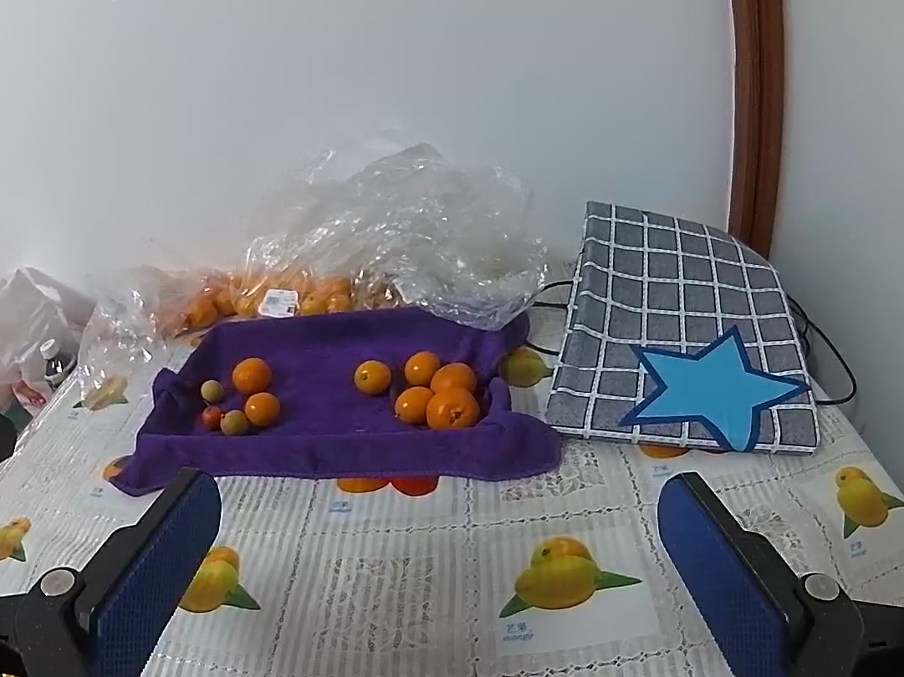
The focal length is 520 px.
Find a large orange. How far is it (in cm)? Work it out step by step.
Position in the image: (455, 407)
Edges: (427, 409), (478, 406)
Size in pixels = √((478 − 427)² + (409 − 406)²) = 51 px
Actual size ≈ 4.2 cm
Distance from the camera = focal length × actual size / size in pixels = 520 × 4.2 / 51 = 42.8 cm
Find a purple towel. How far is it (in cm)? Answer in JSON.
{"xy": [311, 365], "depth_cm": 54.2}
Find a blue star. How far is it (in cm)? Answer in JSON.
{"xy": [715, 389], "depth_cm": 39.5}
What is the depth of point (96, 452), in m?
0.447
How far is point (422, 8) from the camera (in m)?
0.541
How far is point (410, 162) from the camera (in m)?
0.633
